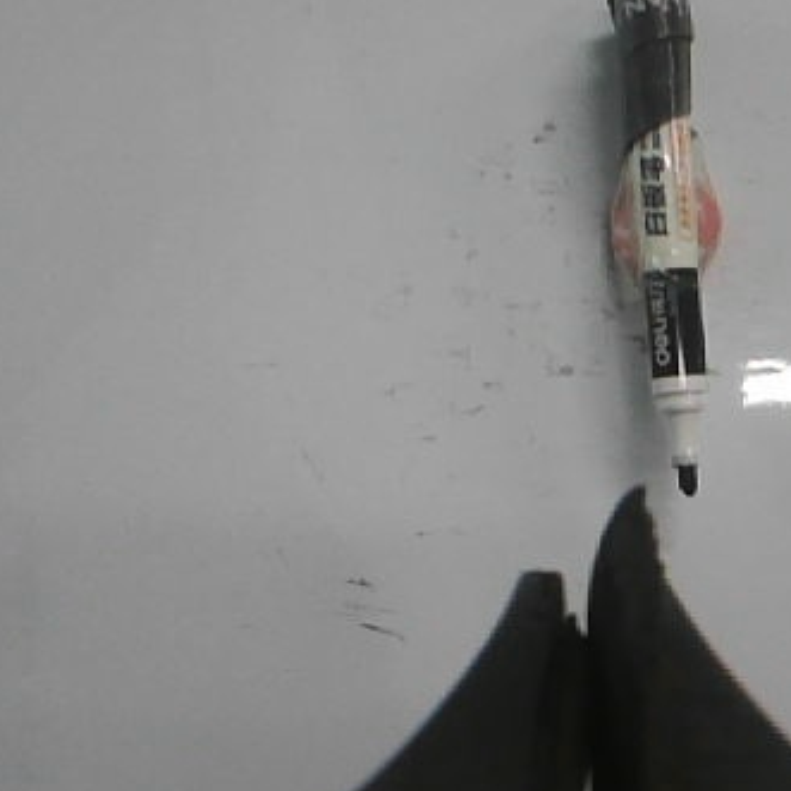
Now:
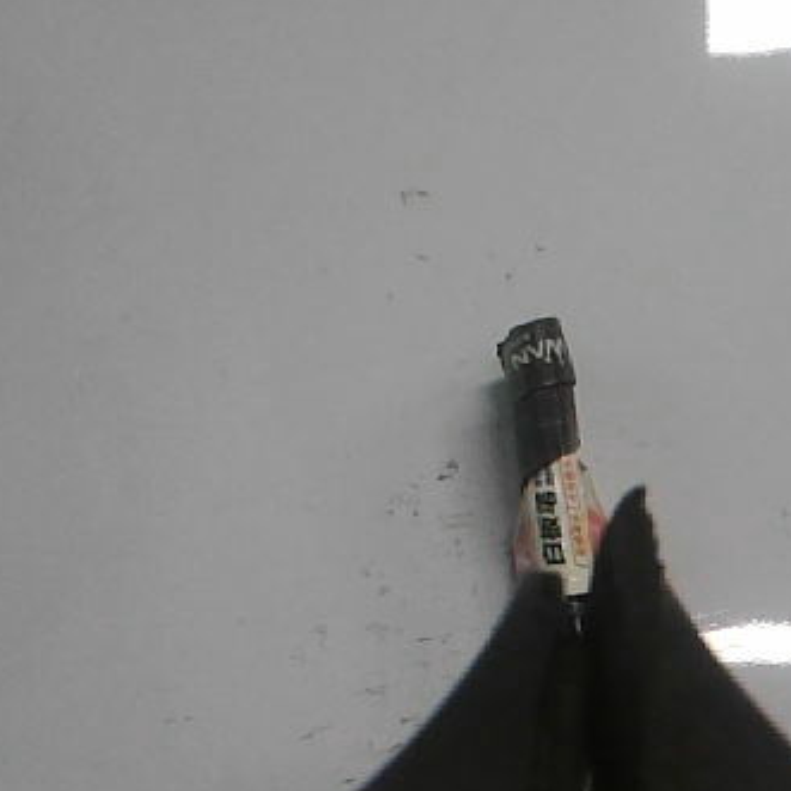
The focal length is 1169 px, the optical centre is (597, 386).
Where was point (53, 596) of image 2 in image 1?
[133, 231]
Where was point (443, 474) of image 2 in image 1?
[539, 136]
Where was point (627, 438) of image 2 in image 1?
[744, 107]
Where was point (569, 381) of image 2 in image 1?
[687, 35]
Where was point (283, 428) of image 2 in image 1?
[370, 73]
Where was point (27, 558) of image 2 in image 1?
[105, 190]
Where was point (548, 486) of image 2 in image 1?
[655, 150]
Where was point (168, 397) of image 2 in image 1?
[248, 29]
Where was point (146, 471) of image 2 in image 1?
[226, 109]
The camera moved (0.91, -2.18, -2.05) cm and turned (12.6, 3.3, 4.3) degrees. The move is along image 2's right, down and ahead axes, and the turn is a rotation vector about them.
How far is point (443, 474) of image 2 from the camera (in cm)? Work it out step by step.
Match in image 1: (539, 136)
Lens distortion: small
With the camera's turn undone = (539, 136) rotated by (-12.6, -3.3, -4.3) degrees = (464, 404)
Parallax in y = 404 - 474 = -70 px
Pixels from centre = 404 - 386 = 18 px
Depth = (focal length * move down - pixels from centre * move ahead) / parallax = (1169 * (-2.18) - 18 * (-2.05)) / (-70) = (-2548.42 - (-36.9)) / (-70) = -2511.52 / (-70) = 35.9 cm
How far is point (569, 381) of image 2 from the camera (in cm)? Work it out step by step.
Match in image 1: (687, 35)
Lens distortion: small
With the camera's turn undone = (687, 35) rotated by (-12.6, -3.3, -4.3) degrees = (601, 299)
Parallax in y = 299 - 381 = -82 px
Pixels from centre = 299 - 386 = -87 px
Depth = (focal length * move down - pixels from centre * move ahead) / parallax = (1169 * (-2.18) - (-87) * (-2.05)) / (-82) = (-2548.42 - 178.35) / (-82) = -2726.77 / (-82) = 33.3 cm
